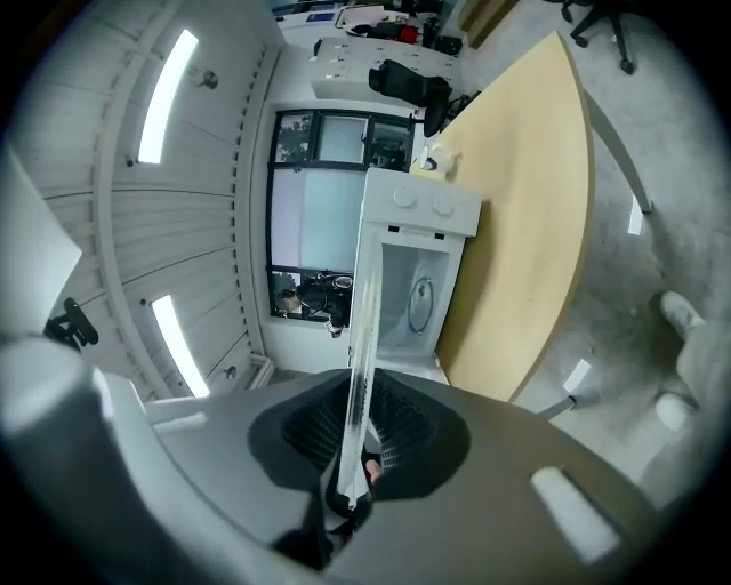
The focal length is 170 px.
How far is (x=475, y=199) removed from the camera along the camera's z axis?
261mm

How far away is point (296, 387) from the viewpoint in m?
0.075

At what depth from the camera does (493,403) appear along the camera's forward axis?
6.0 centimetres

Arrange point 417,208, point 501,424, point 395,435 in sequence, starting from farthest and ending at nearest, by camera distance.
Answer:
point 417,208 → point 395,435 → point 501,424

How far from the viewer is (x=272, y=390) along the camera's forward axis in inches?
2.73

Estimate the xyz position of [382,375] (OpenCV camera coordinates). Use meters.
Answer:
(0.009, 0.051, 0.095)

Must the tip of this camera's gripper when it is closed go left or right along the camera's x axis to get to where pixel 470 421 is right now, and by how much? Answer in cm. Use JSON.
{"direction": "right", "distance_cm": 4.7}

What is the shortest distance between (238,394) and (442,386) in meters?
0.102

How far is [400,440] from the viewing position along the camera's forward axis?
0.228 ft

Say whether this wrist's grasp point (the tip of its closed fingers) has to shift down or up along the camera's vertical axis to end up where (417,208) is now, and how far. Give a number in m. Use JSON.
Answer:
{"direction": "up", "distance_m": 0.184}

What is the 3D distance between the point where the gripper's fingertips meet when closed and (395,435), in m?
0.046

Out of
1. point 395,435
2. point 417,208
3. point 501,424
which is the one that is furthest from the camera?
point 417,208

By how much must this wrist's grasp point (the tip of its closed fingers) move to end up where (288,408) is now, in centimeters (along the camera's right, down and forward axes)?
(-2.4, -0.5, -4.9)

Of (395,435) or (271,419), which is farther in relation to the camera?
(395,435)

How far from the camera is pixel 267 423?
0.048 metres

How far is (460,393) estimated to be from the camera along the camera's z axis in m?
0.073

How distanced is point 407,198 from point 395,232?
0.059m

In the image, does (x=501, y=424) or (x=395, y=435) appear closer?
(x=501, y=424)

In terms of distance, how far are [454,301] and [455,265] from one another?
9.2 centimetres

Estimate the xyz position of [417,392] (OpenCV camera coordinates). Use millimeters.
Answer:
(25, 51, 76)

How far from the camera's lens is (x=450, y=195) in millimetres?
257

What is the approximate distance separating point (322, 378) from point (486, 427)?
0.081 m

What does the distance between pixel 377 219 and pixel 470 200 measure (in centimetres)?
17.3

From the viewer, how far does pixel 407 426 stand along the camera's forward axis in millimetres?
67

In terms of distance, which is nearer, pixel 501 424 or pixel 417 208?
pixel 501 424

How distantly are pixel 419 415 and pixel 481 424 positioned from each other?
2.5cm

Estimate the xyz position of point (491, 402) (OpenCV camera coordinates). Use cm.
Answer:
(5.8, 5.3, 6.1)
